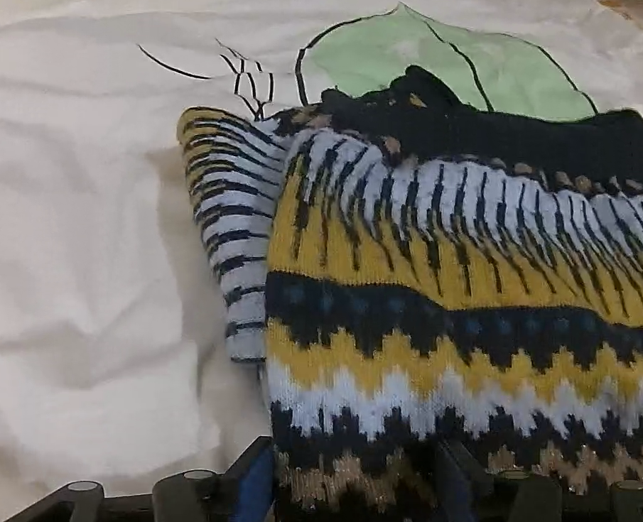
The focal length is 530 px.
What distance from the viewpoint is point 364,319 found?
0.514ft

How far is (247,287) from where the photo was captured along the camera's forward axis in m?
0.172

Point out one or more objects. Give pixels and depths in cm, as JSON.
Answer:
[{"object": "small knitted sweater", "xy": [507, 296], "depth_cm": 18.0}, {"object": "white duvet", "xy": [10, 211], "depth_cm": 21.6}]

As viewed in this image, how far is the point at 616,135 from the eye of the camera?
0.320 m

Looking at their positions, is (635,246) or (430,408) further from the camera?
(635,246)

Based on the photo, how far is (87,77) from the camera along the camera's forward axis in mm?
300

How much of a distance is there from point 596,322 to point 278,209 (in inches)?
4.86

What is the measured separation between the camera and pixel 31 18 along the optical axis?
349 millimetres

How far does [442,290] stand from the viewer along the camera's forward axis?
0.174 meters

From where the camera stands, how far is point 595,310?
18.5 centimetres

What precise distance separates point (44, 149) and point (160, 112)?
68 mm

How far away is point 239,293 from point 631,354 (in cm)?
14.7

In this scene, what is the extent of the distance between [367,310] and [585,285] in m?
0.100

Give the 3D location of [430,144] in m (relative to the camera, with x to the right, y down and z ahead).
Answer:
(0.051, -0.056, 0.245)

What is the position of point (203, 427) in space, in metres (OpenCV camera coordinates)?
(-0.037, 0.051, 0.156)

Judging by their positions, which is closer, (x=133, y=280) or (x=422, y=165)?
(x=133, y=280)

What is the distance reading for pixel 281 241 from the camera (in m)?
0.168

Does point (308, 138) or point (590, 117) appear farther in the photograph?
point (590, 117)
